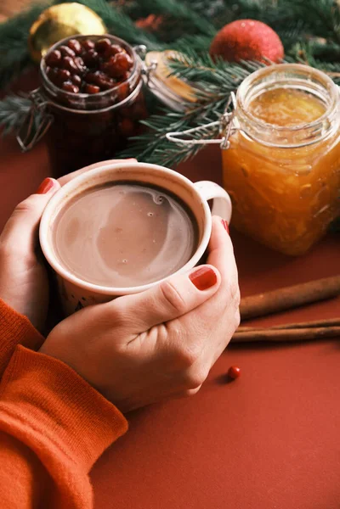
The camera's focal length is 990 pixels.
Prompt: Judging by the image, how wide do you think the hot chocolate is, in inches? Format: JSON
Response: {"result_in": 3.3}

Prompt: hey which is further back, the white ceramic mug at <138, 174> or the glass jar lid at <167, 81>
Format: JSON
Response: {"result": "glass jar lid"}

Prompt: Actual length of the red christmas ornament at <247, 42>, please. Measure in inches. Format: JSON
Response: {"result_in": 2.0}

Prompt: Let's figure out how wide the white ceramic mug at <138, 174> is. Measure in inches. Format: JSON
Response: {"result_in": 3.0}

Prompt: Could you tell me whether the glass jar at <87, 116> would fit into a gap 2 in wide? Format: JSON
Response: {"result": false}

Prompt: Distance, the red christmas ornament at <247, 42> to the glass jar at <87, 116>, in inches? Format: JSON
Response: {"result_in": 5.2}

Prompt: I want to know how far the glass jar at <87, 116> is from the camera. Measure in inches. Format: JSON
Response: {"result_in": 26.8}

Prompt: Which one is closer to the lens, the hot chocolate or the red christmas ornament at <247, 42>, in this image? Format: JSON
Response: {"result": "hot chocolate"}

